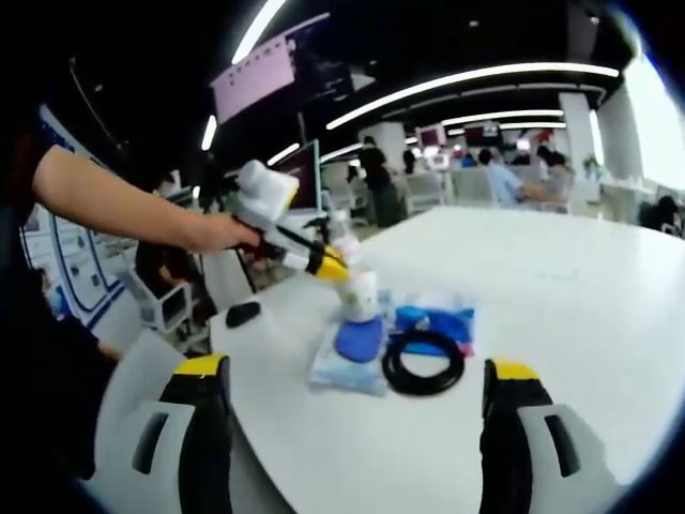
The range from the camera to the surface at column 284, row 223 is 31.8 centimeters.
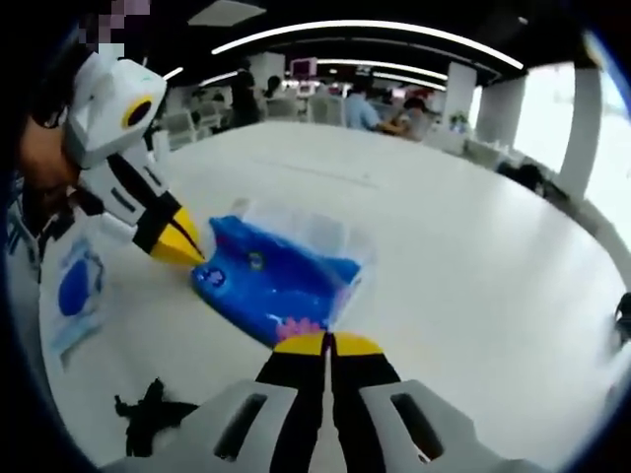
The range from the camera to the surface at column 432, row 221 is 27.4 centimeters.
